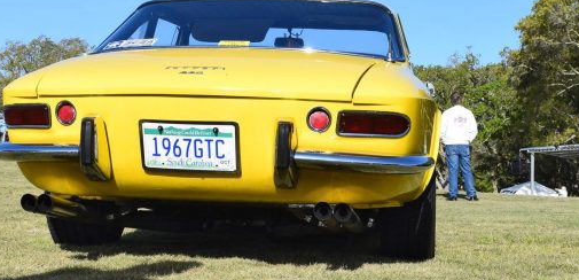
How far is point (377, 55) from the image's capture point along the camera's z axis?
474cm

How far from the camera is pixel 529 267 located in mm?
4373

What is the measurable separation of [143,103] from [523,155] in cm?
4031

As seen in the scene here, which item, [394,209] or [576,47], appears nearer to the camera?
[394,209]

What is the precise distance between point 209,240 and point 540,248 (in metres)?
1.97

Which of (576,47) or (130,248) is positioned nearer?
(130,248)

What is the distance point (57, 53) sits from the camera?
52.1 metres

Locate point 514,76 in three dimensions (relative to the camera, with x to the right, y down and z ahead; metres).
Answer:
(9.47, -2.69, 37.18)

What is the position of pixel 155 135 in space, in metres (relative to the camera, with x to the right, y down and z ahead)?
(-0.59, -0.02, 3.81)

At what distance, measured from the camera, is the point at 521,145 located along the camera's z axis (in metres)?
41.5

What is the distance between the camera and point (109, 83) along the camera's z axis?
3.90m

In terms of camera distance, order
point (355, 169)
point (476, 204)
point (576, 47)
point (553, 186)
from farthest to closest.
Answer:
1. point (553, 186)
2. point (576, 47)
3. point (476, 204)
4. point (355, 169)

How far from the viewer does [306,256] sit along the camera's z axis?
15.3 feet

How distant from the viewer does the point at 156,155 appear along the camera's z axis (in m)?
3.82

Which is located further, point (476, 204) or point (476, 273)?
point (476, 204)

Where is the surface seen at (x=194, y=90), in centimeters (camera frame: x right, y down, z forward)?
(-42, -22, 378)

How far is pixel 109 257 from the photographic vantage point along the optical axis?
4.39m

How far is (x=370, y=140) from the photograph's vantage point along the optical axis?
12.5 ft

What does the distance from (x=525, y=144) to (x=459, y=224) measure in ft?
113

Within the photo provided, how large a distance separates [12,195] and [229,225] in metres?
5.91

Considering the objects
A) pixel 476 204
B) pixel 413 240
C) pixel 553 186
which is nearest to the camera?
pixel 413 240

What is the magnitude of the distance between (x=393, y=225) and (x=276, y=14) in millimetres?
1368

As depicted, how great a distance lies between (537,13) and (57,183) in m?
30.9
